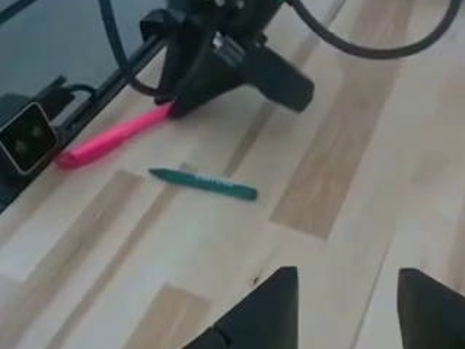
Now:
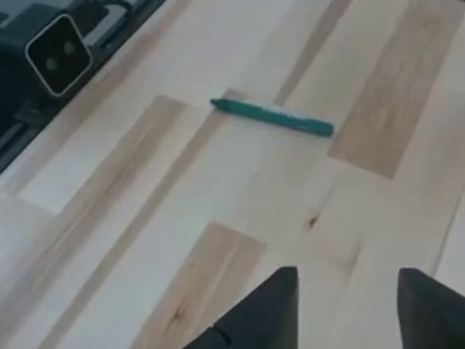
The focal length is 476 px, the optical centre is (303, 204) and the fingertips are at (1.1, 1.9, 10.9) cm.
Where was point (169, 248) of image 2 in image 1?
[126, 309]
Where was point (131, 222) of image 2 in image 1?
[92, 287]
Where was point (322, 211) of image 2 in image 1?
[264, 270]
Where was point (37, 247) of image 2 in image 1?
[2, 313]
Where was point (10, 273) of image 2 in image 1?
out of view
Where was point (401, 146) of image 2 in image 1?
[335, 211]
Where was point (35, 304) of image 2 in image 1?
out of view
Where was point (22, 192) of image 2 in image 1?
out of view
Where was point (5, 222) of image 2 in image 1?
out of view
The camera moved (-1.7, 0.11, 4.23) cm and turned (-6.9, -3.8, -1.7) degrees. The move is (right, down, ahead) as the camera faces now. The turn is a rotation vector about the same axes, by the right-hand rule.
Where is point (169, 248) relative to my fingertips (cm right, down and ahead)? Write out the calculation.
In image 1: (126, 309)
Lens distortion: small
With the camera's turn undone = (126, 309) rotated by (6.9, 3.8, 1.7) degrees = (162, 244)
Shift in x = 162 - 169 = -7 px, too small to triangulate
Depth ≈ 27.8 cm
Right of the camera = (x - centre x) * depth / focal length = (169 - 303) * 27.8 / 476 = -7.8 cm
Down from the camera = (y - centre y) * depth / focal length = (248 - 204) * 27.8 / 476 = 2.6 cm
From the fingertips = (right, down, depth) - fingertips = (-7.8, 2.6, 27.8) - (1.1, 1.9, 10.9) = (-8.9, 0.7, 16.9) cm
Would the fingertips close on that exact spot? no
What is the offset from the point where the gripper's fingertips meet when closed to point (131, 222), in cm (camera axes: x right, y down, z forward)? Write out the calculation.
In image 1: (92, 287)
Lens distortion: small
With the camera's turn undone = (92, 287) rotated by (6.9, 3.8, 1.7) degrees = (130, 222)
Shift in x = 130 - 131 = -1 px, too small to triangulate
Depth ≈ 28.7 cm
Right of the camera = (x - centre x) * depth / focal length = (131 - 303) * 28.7 / 476 = -10.4 cm
Down from the camera = (y - centre y) * depth / focal length = (222 - 204) * 28.7 / 476 = 1.1 cm
From the fingertips = (right, down, depth) - fingertips = (-10.4, 1.1, 28.7) - (1.1, 1.9, 10.9) = (-11.5, -0.8, 17.8) cm
Would the fingertips close on that exact spot? no
